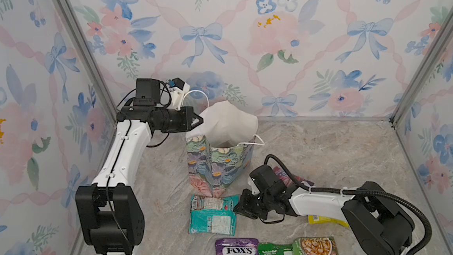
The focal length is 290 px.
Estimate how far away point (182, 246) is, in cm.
89.5
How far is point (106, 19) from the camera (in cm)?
93.4
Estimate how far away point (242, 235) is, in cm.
91.4
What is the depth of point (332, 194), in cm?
61.7
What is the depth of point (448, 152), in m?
0.97
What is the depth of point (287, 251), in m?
0.86
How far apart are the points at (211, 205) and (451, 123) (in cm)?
82.7
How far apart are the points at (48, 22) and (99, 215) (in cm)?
64.7
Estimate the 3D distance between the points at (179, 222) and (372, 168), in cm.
71.5
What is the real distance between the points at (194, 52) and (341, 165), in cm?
67.3
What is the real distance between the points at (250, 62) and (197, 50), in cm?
19.6
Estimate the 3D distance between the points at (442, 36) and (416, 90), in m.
0.21
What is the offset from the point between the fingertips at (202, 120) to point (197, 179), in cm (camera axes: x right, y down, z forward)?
-2.8, 18.8, 9.9
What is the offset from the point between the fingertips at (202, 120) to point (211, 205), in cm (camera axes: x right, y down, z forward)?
2.2, 26.8, 5.8
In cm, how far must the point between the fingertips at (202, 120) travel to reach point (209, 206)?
27.6
